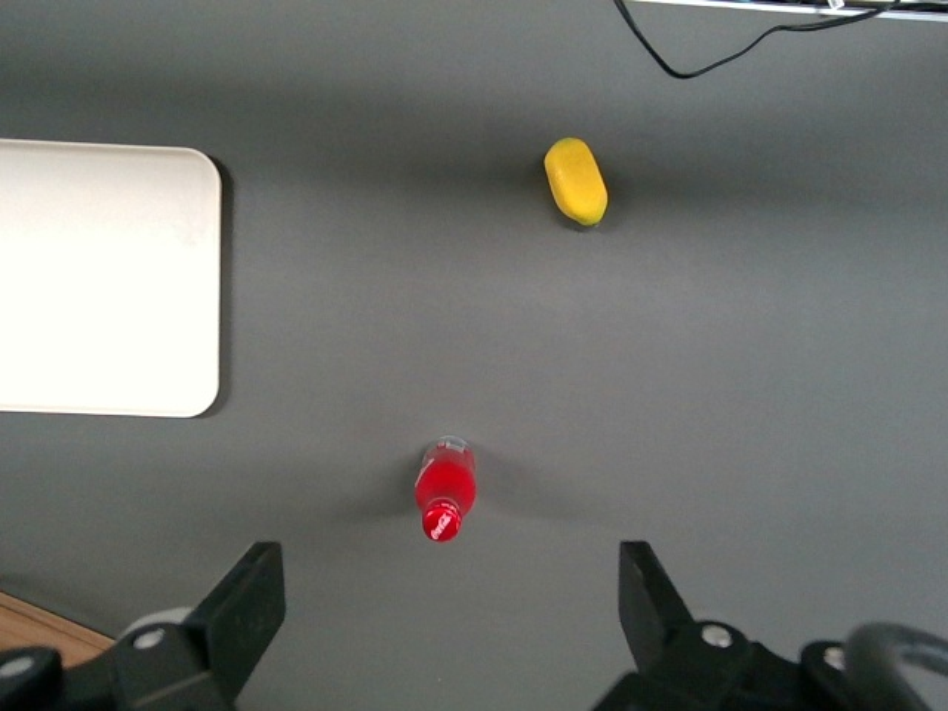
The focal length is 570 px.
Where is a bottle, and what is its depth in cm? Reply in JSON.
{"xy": [446, 491], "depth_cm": 44.9}
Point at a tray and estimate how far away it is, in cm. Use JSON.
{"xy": [104, 282], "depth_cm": 56.8}
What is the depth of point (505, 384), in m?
0.589
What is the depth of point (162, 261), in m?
0.568
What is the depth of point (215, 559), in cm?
59.0
